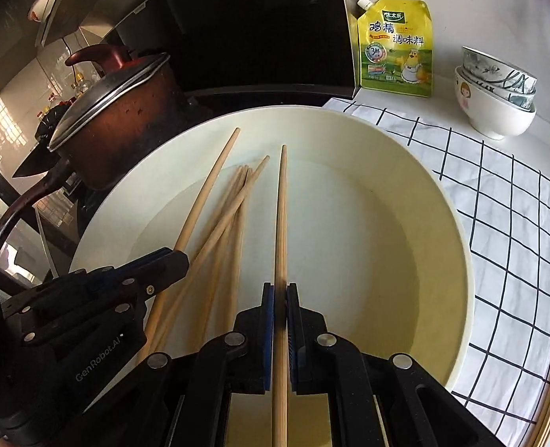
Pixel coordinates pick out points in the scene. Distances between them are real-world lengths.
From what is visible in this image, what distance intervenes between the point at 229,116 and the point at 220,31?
0.987ft

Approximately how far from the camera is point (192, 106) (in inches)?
11.59

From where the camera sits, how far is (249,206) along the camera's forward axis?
0.704 feet

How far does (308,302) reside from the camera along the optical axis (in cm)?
15.5

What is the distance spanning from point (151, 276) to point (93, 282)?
40 millimetres

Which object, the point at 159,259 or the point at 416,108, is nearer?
the point at 159,259

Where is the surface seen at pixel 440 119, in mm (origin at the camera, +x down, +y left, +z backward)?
(-155, -240, -270)

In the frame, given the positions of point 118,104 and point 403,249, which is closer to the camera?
point 403,249

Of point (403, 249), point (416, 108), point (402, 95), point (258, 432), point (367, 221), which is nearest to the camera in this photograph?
point (258, 432)

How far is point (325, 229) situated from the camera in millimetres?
183

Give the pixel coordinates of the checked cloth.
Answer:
(514, 219)

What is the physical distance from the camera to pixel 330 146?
0.655ft

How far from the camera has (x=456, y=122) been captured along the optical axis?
262 mm

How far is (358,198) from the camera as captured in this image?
191 mm

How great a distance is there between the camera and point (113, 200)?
7.91 inches

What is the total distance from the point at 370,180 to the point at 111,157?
255 mm

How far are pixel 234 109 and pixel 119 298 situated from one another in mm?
404

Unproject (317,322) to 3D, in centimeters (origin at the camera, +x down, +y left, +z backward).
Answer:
(3.8, -1.7, -8.8)
